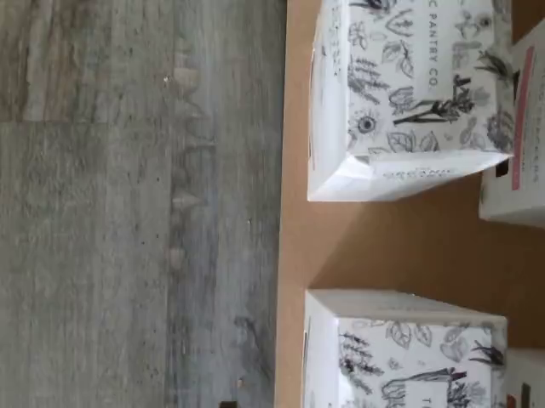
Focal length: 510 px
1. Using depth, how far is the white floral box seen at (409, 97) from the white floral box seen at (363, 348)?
0.095 metres
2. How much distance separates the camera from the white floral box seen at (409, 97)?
0.194 metres
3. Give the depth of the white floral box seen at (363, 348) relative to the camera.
0.186 metres
